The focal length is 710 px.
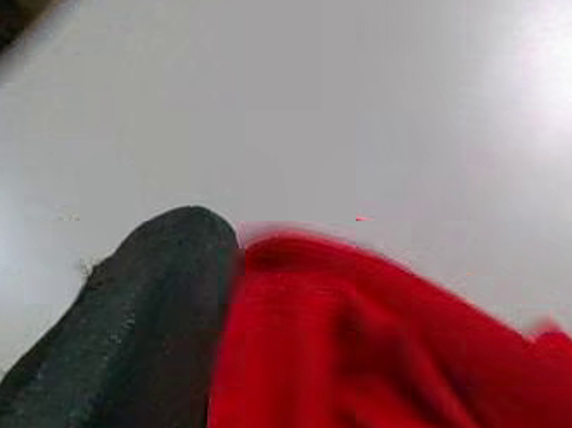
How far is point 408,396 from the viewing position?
218 millimetres

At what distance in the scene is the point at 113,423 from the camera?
0.211 ft

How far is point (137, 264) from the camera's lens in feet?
0.267

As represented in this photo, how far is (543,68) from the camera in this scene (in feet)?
1.042

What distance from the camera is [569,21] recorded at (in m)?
0.329

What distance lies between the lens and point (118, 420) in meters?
0.065

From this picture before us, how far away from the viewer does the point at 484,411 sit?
20.5 cm

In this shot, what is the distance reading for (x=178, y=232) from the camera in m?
0.090

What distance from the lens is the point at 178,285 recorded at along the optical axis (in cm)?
8.0
